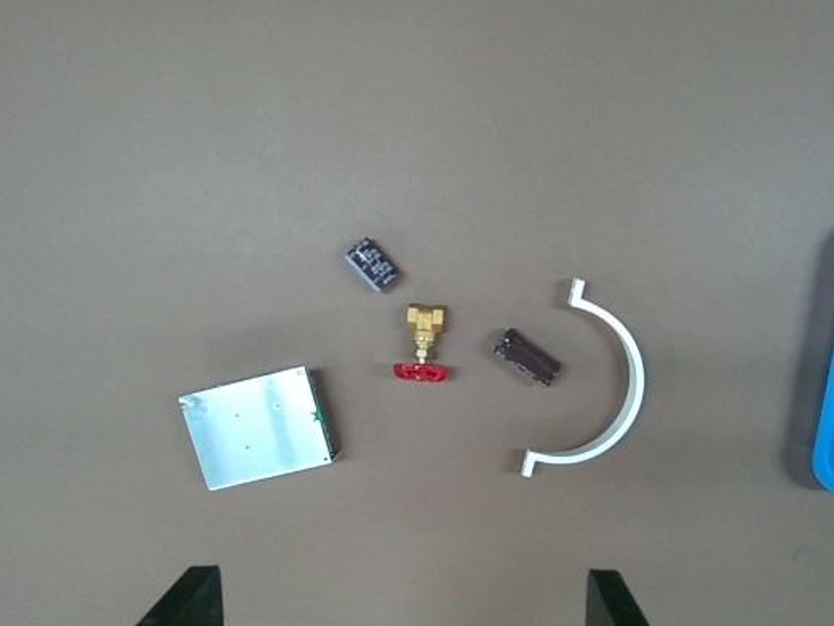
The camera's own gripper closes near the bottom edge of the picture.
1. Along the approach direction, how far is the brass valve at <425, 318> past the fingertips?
roughly 433 mm
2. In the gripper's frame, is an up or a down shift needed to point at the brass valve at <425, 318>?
up
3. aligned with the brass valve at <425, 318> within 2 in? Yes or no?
no
